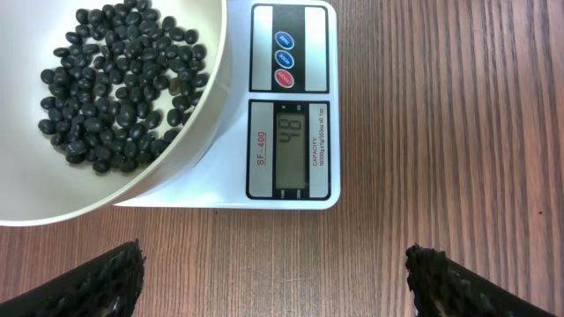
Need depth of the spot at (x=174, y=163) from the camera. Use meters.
0.122
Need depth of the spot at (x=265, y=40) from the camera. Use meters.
0.204
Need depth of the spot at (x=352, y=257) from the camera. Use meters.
0.198
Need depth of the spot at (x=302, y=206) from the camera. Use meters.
0.188
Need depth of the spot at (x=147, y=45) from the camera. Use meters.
0.186
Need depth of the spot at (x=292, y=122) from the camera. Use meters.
0.196
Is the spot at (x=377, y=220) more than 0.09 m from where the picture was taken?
Yes.
